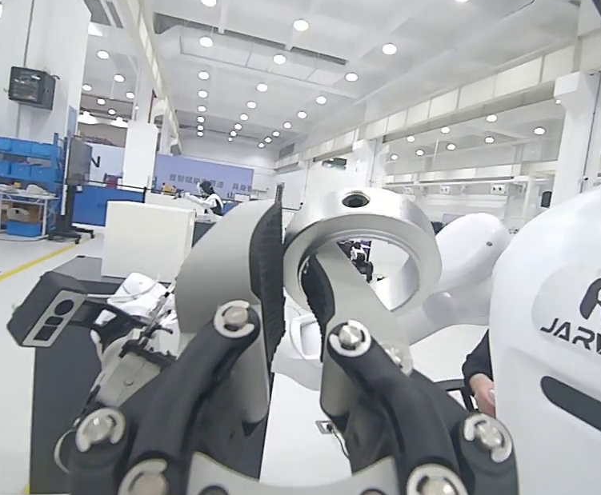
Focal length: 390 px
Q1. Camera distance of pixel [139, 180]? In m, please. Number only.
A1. 7.06

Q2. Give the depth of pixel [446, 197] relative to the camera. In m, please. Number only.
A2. 7.82

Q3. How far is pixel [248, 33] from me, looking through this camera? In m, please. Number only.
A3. 7.20

